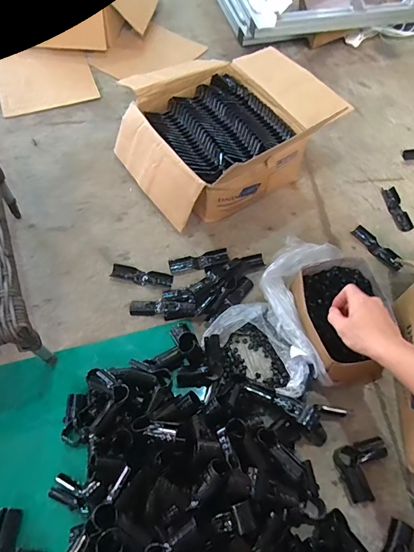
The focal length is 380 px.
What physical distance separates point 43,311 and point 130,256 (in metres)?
0.208

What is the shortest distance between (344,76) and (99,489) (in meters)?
1.221

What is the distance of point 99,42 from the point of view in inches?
45.49

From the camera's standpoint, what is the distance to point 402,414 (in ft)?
2.187

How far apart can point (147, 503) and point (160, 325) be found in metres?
0.325

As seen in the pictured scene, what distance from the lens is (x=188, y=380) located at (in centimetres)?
67.0

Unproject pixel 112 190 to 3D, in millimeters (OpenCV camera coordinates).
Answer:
(-226, -205, 923)

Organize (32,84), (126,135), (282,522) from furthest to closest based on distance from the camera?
(32,84) > (126,135) > (282,522)

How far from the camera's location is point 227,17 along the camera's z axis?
1.277 m

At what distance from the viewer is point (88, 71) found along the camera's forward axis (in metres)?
1.127

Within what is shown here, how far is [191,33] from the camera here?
4.089 ft

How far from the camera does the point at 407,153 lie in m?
1.003

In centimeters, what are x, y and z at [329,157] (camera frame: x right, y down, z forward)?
(31.9, -30.8, 99.7)

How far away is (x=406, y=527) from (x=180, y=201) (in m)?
0.692

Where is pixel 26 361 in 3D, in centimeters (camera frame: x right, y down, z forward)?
(-33.0, 15.6, 70.4)

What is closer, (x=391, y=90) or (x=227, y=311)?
(x=227, y=311)

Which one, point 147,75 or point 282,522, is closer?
point 282,522

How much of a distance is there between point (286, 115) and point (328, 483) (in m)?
0.748

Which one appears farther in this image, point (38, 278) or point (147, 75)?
point (147, 75)

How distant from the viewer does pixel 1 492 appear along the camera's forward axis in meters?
0.594

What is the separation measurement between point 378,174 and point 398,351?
1.988ft

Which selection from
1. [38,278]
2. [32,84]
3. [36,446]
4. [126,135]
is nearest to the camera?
[36,446]

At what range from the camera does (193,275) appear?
808 mm
